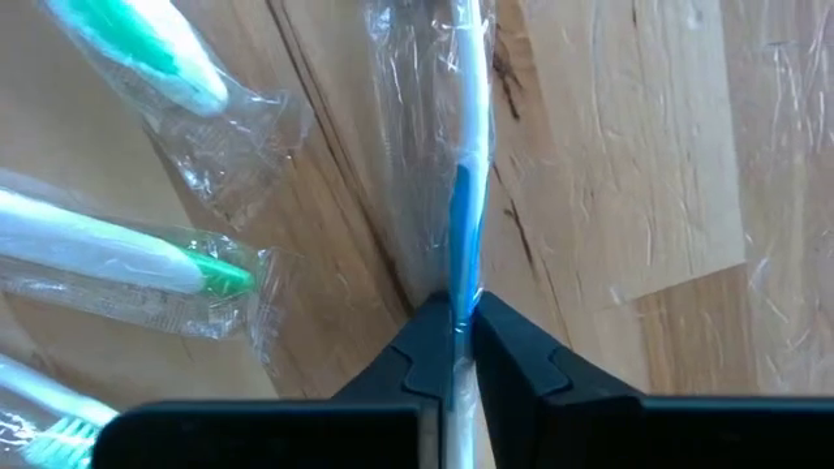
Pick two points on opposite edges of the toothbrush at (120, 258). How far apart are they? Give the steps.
Actual size ≈ 1.1 cm
Edge pixels: (114, 280), (130, 229)
Size in pixels = sqrt((130 - 114)^2 + (280 - 229)^2) = 53 px
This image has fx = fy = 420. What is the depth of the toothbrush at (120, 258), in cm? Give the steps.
Distance from the camera = focal length * actual size / size in pixels = 420 * 1.1 / 53 = 8.7 cm
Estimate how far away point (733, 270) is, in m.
0.111
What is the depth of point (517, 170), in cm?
9.7
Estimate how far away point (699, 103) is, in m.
0.098
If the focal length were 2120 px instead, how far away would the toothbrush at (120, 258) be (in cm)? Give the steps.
Distance from the camera = focal length * actual size / size in pixels = 2120 * 1.1 / 53 = 44.0 cm
